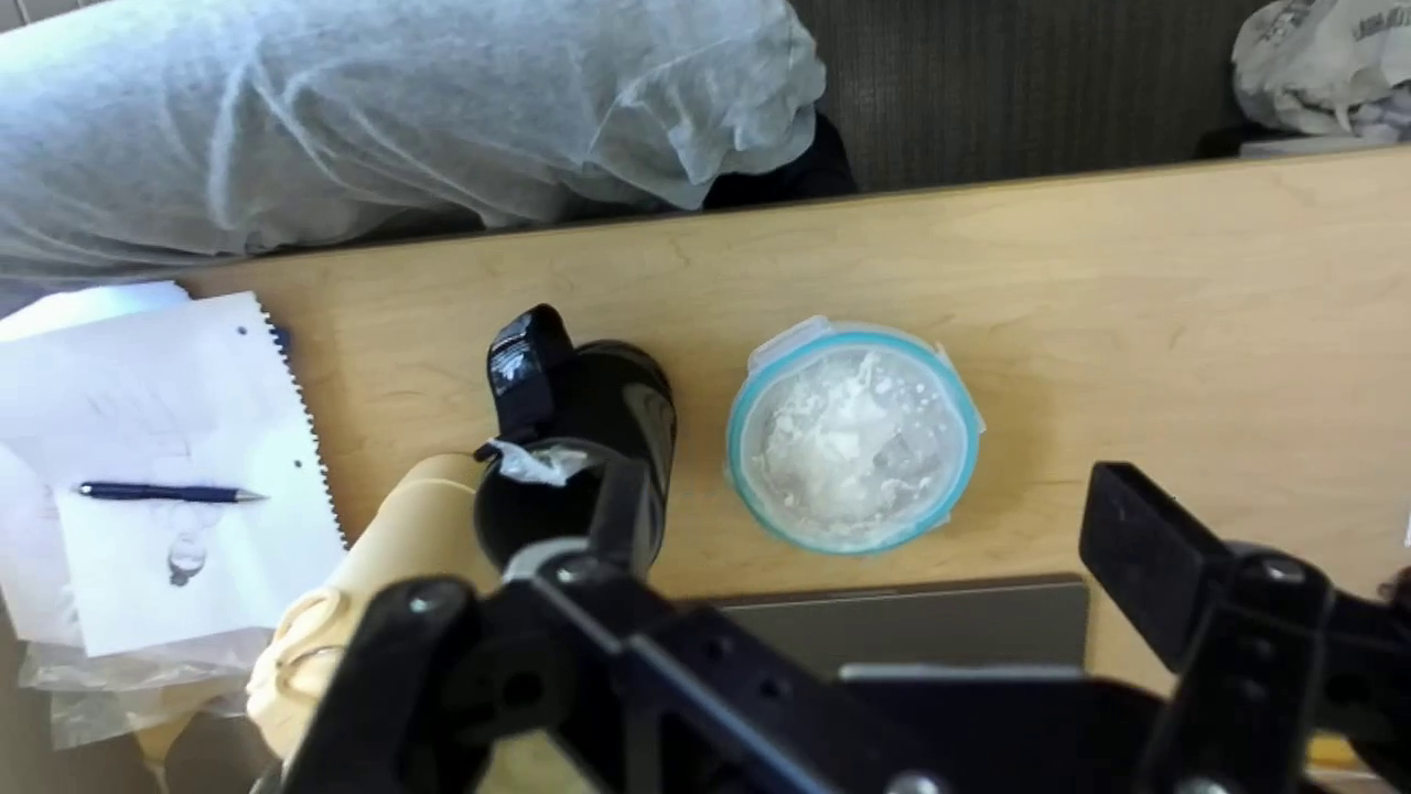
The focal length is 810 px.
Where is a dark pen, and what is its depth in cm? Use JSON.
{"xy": [119, 492], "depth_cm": 60.7}
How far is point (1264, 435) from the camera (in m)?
0.605
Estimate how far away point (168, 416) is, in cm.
58.5
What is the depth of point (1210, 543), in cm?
12.6
